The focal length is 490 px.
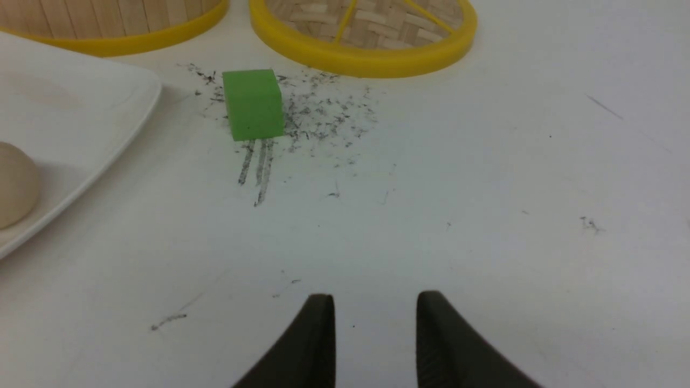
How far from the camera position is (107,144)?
0.312 m

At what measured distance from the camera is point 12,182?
24.7 cm

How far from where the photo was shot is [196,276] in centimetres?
25.3

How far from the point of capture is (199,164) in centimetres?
31.6

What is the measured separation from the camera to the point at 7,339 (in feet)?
0.720

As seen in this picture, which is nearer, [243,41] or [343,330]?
[343,330]

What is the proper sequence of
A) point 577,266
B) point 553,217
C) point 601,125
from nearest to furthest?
point 577,266
point 553,217
point 601,125

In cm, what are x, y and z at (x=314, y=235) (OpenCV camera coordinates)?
(-2.4, 1.9, 28.1)

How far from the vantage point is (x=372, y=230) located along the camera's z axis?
0.947 feet

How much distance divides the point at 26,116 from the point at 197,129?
11.0 centimetres

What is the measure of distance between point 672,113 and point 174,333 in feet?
1.383

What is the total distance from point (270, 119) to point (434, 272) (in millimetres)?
152

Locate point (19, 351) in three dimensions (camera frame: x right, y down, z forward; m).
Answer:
(-0.148, 0.066, 0.216)

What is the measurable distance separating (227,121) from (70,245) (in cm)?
13.6

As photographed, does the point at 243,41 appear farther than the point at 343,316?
Yes

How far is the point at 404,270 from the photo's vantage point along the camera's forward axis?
10.60 inches

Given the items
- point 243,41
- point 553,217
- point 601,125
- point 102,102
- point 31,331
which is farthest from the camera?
point 243,41

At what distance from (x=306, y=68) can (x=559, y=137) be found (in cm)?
21.1

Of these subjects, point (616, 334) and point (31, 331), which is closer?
point (31, 331)

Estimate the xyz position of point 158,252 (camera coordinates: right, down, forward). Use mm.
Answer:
(-105, 26, 262)

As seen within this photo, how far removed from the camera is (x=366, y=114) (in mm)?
375

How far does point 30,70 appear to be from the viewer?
1.178 feet

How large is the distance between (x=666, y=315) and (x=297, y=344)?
0.824ft
